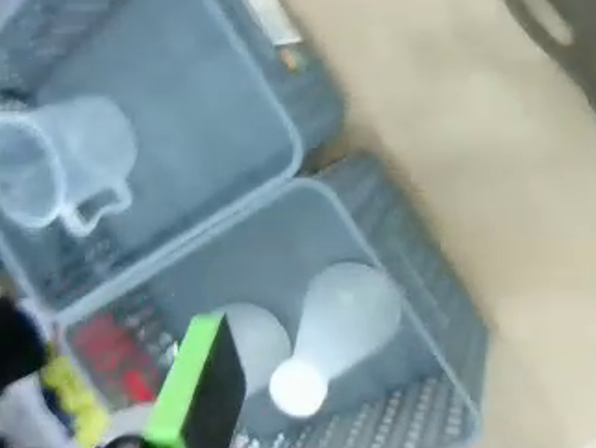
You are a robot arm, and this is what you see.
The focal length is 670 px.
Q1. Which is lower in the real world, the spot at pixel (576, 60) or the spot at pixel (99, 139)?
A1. The spot at pixel (576, 60).

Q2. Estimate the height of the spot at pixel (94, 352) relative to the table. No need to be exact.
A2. 104 mm.

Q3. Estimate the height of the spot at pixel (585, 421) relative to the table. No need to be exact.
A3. 0 mm.

